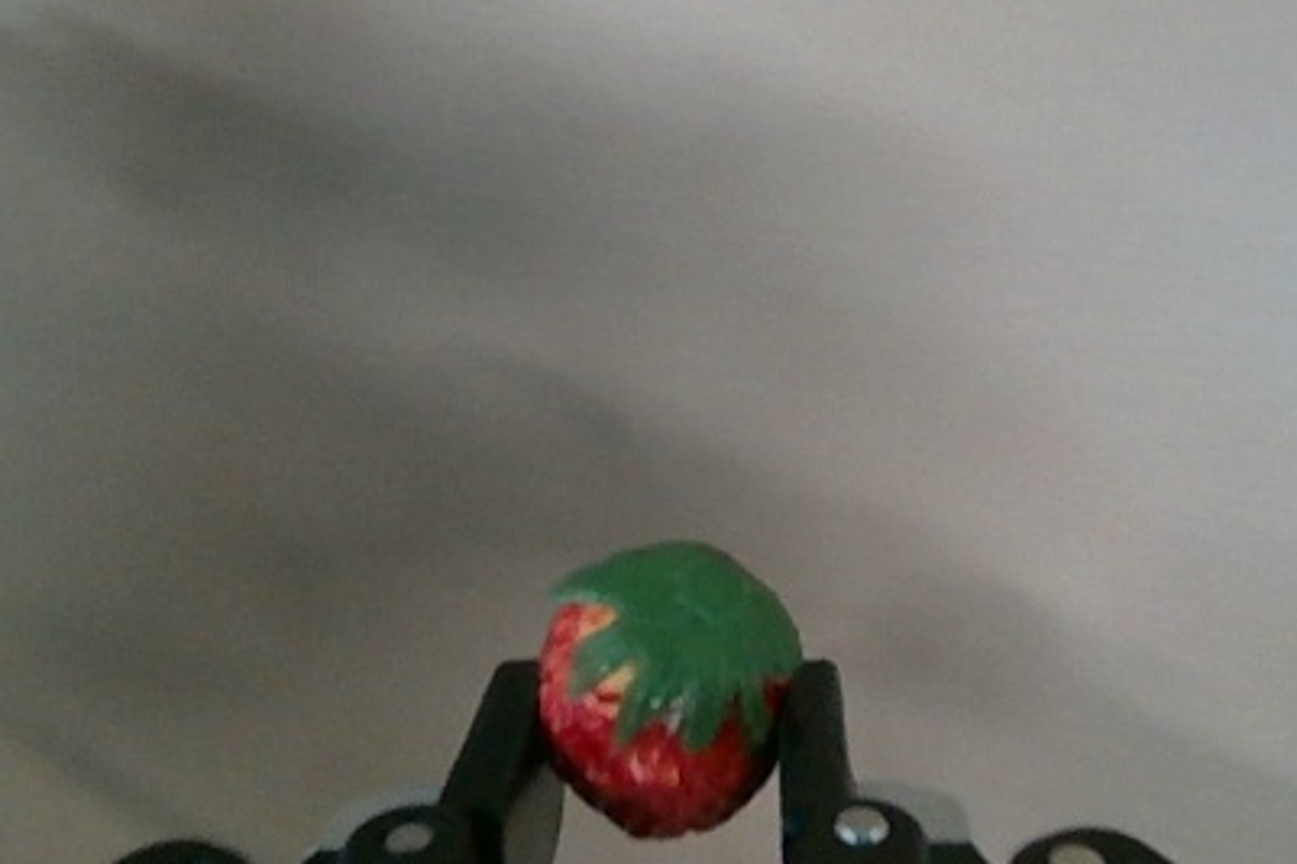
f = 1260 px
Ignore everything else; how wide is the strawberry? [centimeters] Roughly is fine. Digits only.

3

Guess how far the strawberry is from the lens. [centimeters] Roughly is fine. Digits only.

14

